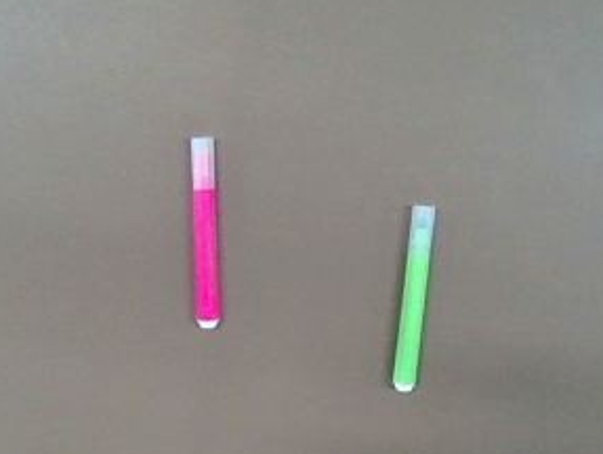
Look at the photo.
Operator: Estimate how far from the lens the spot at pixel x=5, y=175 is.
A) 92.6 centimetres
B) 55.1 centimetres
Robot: B
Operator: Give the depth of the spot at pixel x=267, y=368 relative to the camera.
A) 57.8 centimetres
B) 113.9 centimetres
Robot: A
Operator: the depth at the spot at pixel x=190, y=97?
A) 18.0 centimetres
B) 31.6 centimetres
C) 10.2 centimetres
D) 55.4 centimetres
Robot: D
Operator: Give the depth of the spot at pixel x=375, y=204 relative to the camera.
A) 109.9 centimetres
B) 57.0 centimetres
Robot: B
